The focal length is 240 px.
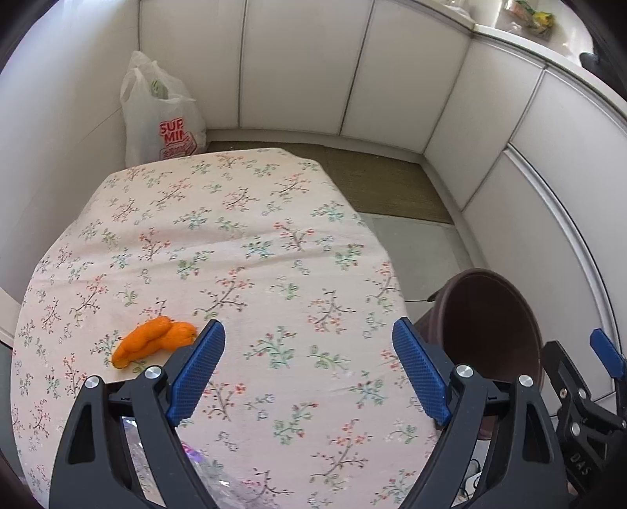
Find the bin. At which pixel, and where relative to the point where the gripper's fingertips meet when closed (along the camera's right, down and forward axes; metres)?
(490, 313), offset (0.335, 0.066, 0.213)

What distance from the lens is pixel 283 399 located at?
20.7cm

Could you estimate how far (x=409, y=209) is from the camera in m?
0.816

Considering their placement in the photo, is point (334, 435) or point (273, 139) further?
point (273, 139)

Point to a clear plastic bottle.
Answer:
(220, 482)

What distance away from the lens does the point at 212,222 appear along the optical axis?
317mm

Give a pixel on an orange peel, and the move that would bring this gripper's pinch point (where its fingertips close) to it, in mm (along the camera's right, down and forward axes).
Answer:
(155, 341), offset (-155, 49, 67)

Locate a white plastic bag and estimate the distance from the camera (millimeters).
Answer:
(165, 114), 549 millimeters

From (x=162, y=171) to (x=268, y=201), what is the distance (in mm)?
227

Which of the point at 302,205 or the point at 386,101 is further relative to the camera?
the point at 386,101

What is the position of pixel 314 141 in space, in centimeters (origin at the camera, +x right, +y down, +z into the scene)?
(2.4, -49.2, 92.3)

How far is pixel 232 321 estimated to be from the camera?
0.246 meters

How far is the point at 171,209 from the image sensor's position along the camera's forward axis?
0.321 metres

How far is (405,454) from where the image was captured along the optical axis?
17.9 cm

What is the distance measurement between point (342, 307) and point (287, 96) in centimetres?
80.4

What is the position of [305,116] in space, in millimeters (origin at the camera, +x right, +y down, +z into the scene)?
(-14, -549, 812)

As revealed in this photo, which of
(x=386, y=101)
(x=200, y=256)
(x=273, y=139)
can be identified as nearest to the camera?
(x=200, y=256)

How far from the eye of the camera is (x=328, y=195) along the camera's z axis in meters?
0.383

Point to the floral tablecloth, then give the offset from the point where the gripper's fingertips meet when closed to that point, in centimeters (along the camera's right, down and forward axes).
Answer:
(235,235), offset (-9.7, -6.6, 18.0)

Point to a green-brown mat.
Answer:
(384, 184)

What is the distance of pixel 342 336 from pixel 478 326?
0.323 meters

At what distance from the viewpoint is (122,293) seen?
236 millimetres

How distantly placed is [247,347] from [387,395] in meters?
0.158
